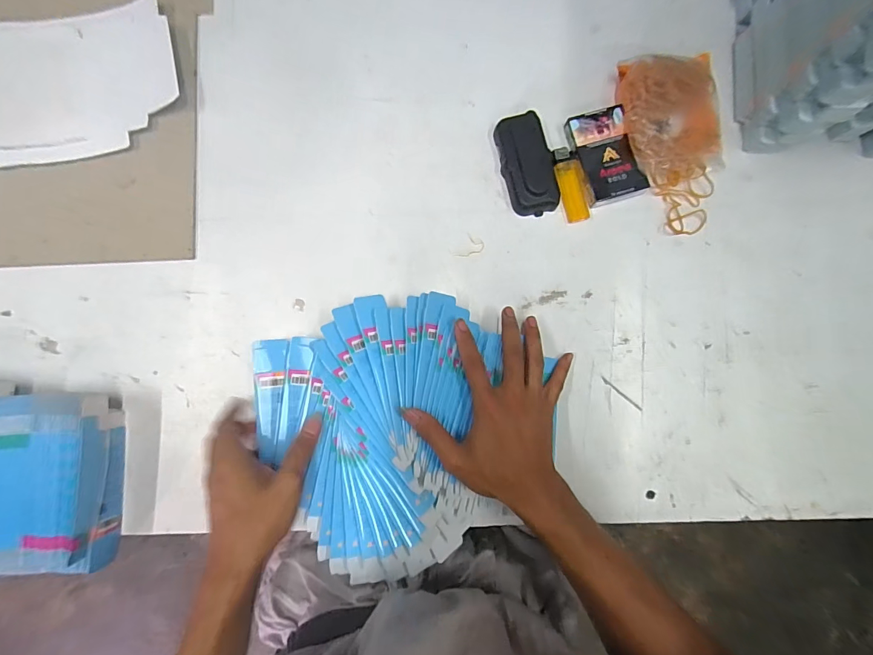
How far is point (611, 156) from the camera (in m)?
0.424
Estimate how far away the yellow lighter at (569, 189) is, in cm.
43.9
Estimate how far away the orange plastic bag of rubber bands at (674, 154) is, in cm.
42.6
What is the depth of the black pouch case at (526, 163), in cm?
43.5
